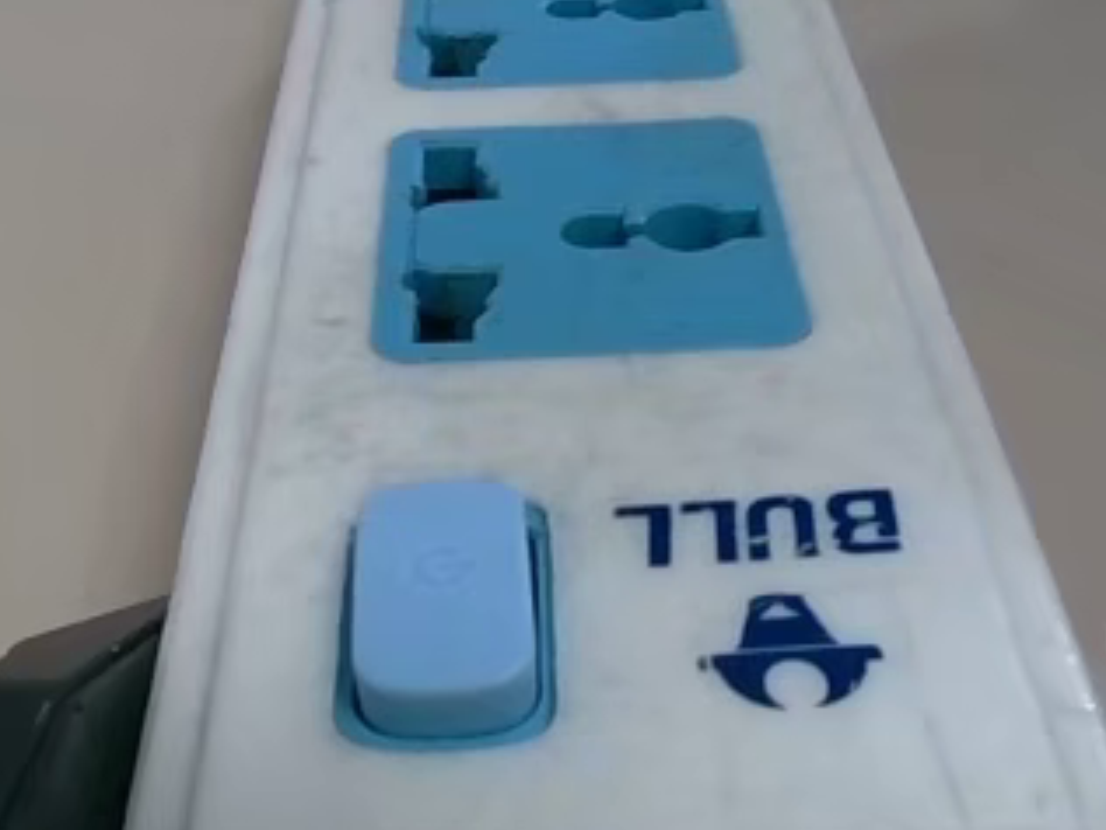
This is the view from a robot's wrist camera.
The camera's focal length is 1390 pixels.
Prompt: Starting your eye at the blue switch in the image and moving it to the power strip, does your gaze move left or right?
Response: Right

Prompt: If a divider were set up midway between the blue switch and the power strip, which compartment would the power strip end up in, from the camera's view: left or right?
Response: Right

